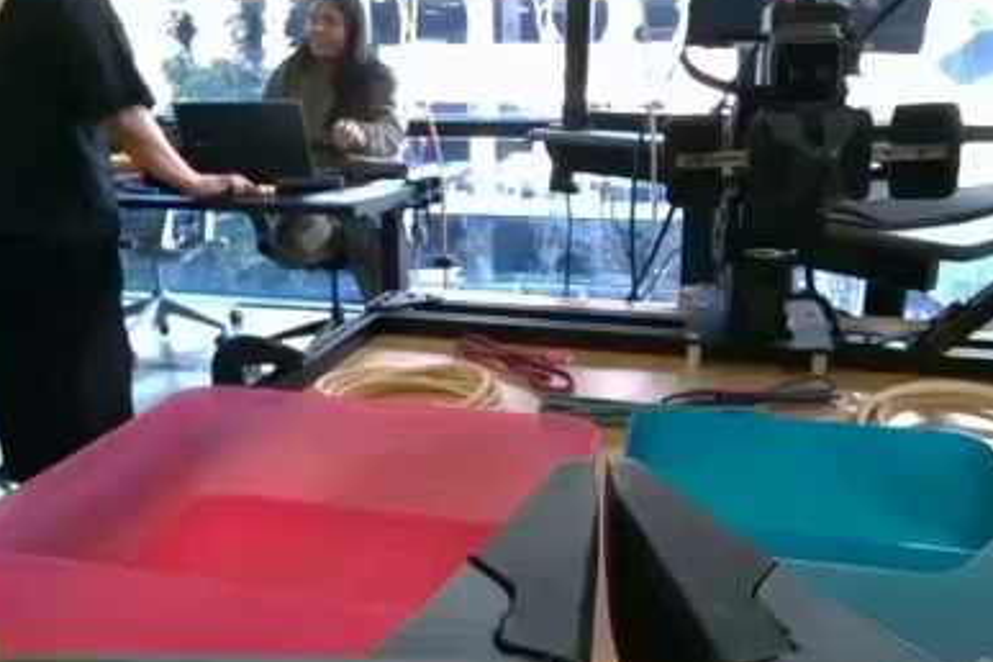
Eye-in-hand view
### would moving the pink bin at (255,529) left put more distance between it and the gripper? Reply YES or NO.
YES

### Is the straight-line distance between the gripper's fingertips and the teal bin at (871,499) at most 20 cm? Reply YES or NO.
NO

### Which vertical direction in image space decreases the gripper's distance from the pink bin at (255,529)?
Down

